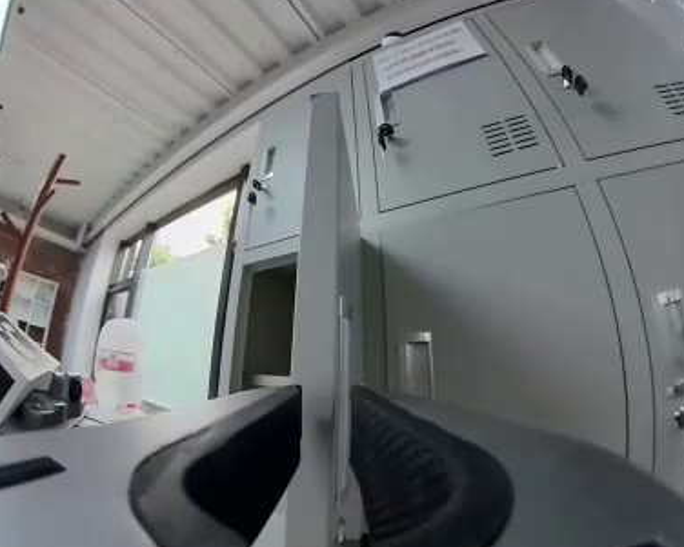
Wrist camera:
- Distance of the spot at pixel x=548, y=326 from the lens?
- 0.26 m.
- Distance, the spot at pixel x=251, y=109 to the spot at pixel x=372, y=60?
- Just about 1.38 m.
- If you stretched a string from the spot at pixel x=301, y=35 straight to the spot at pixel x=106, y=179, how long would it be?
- Around 2.59 m.
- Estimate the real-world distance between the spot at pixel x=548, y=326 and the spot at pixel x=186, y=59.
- Roughly 2.15 m in a straight line.
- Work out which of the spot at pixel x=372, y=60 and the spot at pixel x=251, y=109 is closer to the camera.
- It's the spot at pixel x=372, y=60.
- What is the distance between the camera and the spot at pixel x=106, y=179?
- Somewhere near 2.29 m.
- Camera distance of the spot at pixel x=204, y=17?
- 1.08 m from the camera.
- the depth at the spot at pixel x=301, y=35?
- About 1.29 m from the camera.
